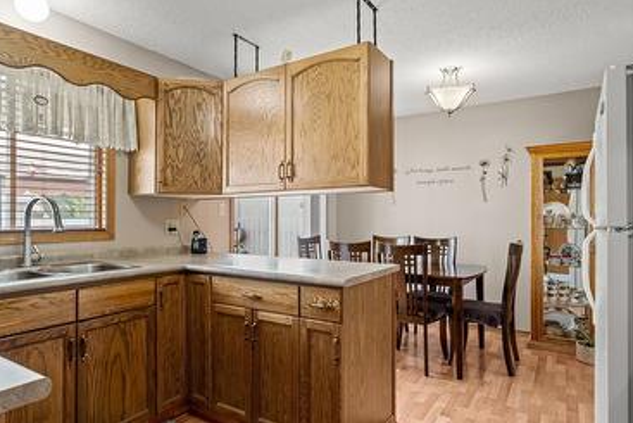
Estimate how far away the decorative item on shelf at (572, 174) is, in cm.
359.0
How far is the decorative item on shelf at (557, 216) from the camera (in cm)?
371.7
